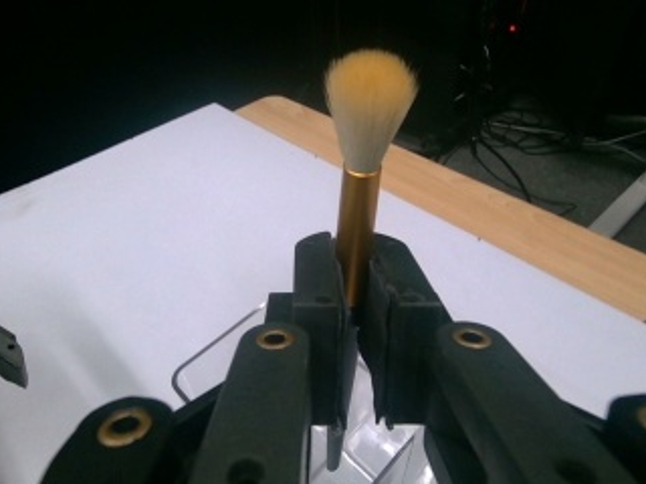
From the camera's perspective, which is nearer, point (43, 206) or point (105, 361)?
point (105, 361)

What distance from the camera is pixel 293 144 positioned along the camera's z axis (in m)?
0.54

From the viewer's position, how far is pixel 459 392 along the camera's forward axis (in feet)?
0.20

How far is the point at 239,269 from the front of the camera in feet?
1.21

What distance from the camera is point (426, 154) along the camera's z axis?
5.501 ft

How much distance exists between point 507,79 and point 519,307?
1858mm

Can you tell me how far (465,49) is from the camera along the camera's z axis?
5.109ft

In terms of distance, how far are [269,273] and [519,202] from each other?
0.26 m

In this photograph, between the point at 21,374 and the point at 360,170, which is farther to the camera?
the point at 21,374

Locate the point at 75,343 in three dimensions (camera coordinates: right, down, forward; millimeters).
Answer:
(-182, 75, 316)

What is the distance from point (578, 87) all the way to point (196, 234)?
159.4cm

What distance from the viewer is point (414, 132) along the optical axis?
1689 mm

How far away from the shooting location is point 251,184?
0.46 m

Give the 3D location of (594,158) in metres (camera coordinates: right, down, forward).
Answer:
(1.015, -0.314, 1.663)

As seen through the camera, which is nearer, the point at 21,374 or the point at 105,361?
the point at 21,374

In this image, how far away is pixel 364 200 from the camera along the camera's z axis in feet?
0.29

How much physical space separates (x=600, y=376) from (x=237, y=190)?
1.121ft
